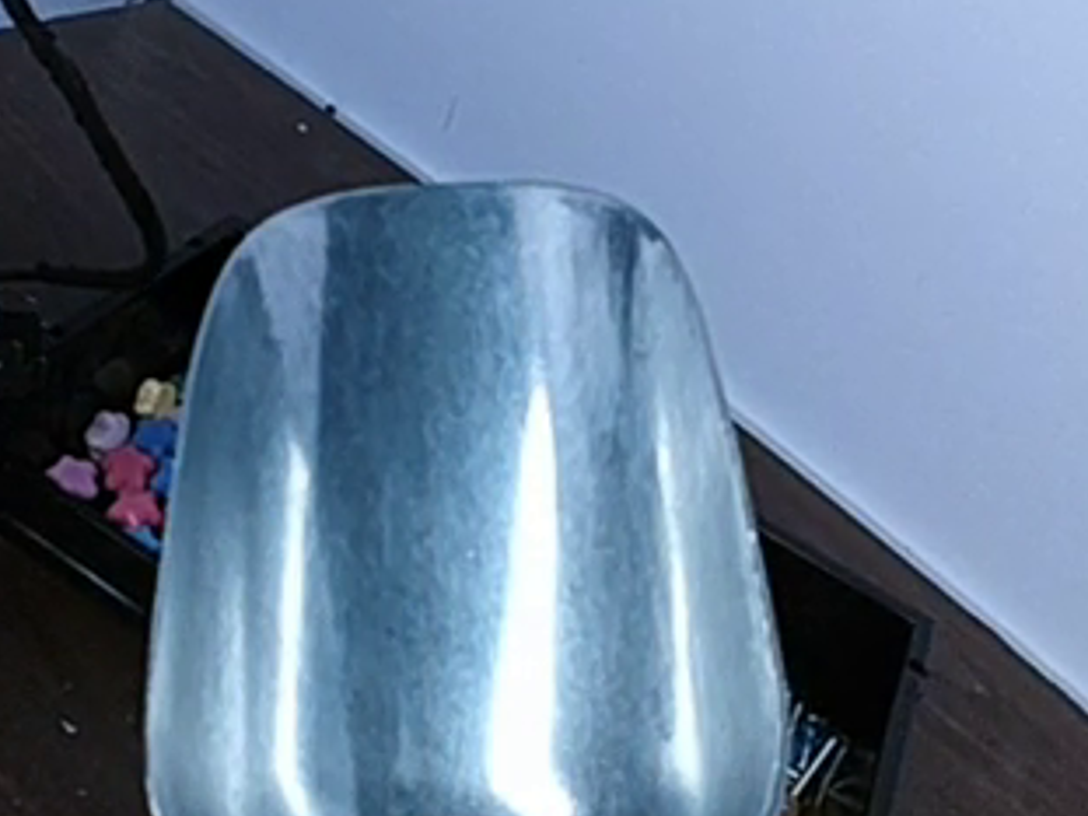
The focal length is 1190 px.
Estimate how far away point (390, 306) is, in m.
0.14
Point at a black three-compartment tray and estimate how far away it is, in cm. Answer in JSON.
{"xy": [851, 649], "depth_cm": 48.0}
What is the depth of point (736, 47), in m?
0.62
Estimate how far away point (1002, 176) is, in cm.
54.7
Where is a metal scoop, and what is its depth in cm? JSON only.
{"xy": [474, 702], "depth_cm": 12.0}
